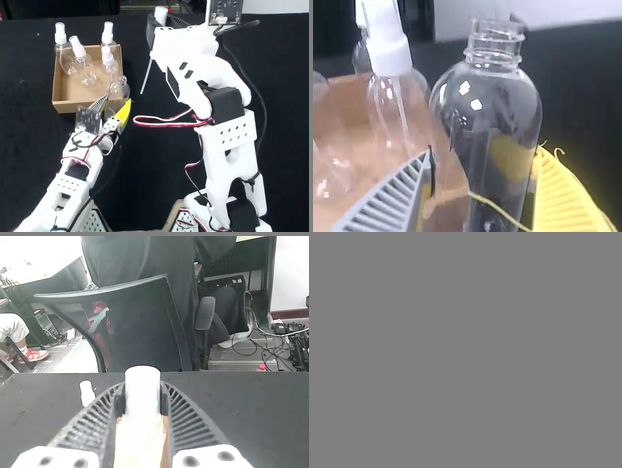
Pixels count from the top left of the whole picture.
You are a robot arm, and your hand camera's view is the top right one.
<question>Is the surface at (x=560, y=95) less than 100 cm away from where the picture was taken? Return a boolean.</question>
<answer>True</answer>
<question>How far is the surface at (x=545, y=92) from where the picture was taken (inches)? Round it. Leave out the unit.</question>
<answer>16</answer>
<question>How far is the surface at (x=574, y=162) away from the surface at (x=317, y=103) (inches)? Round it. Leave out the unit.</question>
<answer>9</answer>
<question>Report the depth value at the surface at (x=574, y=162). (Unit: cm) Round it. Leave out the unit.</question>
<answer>30</answer>
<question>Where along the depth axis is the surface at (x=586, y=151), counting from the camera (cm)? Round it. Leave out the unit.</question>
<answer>31</answer>
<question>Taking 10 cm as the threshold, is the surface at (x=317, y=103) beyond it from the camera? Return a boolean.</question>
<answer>True</answer>
